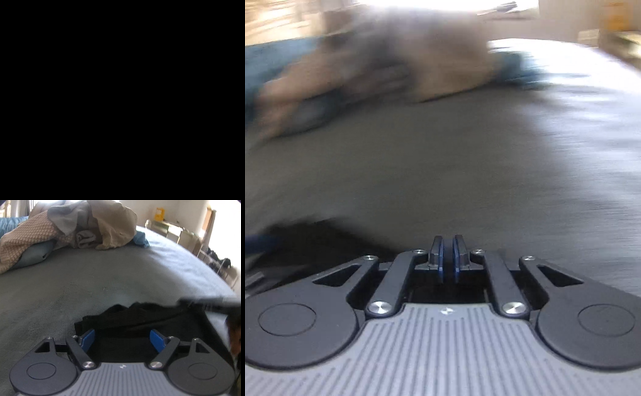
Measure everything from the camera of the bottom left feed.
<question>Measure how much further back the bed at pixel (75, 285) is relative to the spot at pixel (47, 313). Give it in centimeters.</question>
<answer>about 6.6 cm</answer>
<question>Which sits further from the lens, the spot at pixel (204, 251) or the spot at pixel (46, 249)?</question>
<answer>the spot at pixel (204, 251)</answer>
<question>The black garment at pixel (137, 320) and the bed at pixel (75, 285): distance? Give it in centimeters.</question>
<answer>about 15.4 cm</answer>
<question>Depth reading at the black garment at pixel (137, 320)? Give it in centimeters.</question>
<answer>about 16.6 cm</answer>
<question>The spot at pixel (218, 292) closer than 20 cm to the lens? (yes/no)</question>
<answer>no</answer>
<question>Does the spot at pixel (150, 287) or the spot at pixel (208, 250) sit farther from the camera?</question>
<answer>the spot at pixel (208, 250)</answer>
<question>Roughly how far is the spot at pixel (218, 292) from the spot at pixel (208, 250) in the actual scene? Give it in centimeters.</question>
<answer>about 150.0 cm</answer>
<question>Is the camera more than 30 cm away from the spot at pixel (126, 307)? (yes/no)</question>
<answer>no</answer>
